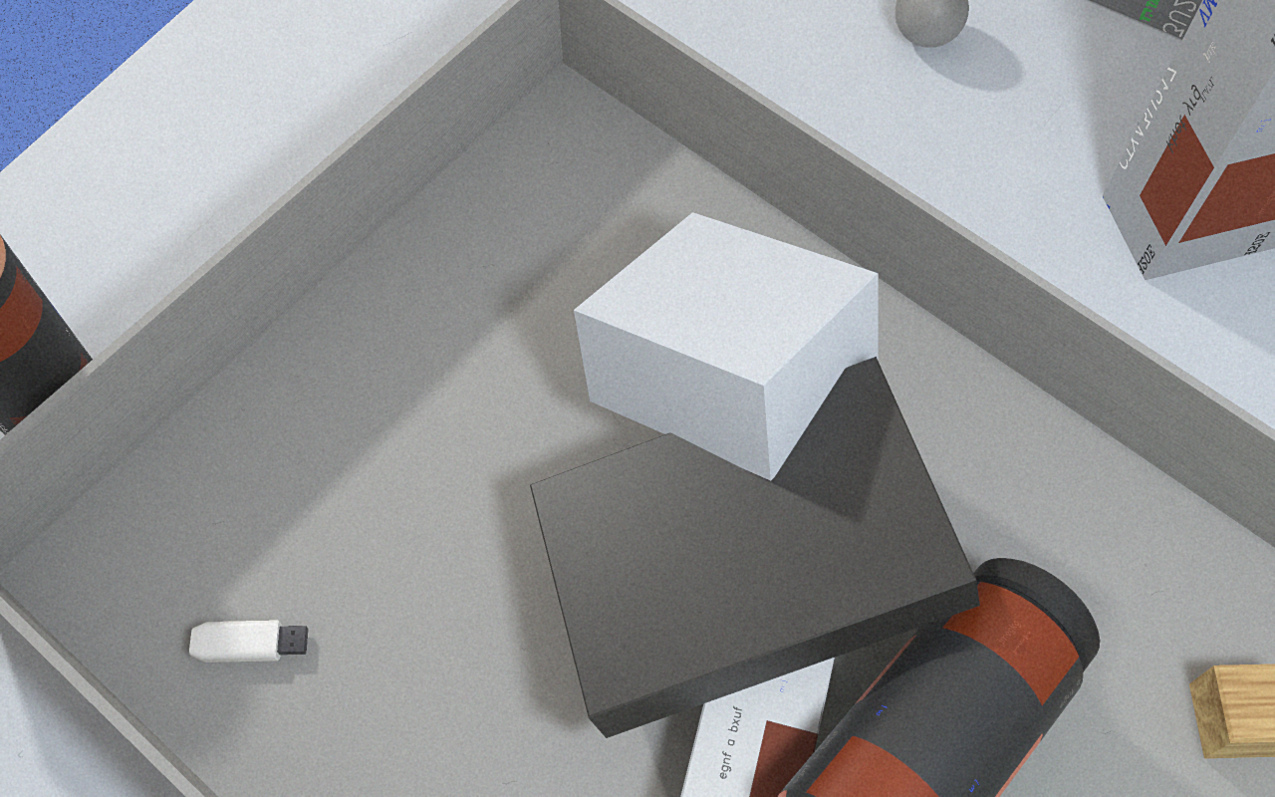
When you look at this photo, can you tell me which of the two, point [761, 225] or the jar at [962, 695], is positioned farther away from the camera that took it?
point [761, 225]
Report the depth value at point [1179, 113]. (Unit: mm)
644 millimetres
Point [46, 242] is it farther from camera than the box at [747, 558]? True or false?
true
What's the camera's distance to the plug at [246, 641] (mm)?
617 millimetres
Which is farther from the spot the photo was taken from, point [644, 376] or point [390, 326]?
point [390, 326]
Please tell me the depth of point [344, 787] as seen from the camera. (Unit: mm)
599 millimetres
